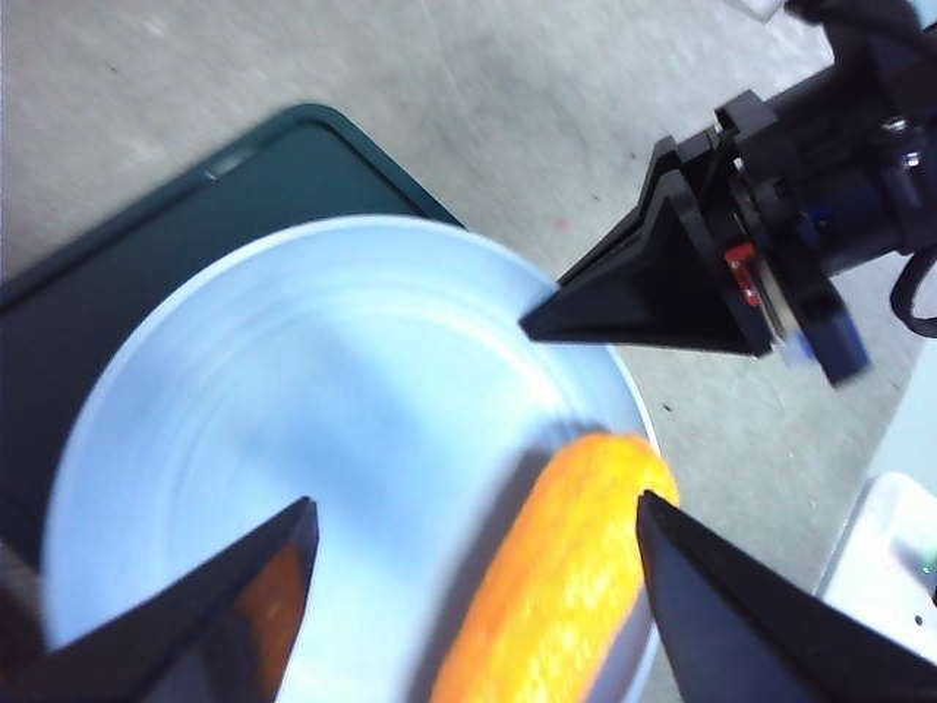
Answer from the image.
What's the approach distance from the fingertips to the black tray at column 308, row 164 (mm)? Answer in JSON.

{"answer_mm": 300}

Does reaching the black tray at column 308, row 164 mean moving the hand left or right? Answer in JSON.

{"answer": "left"}

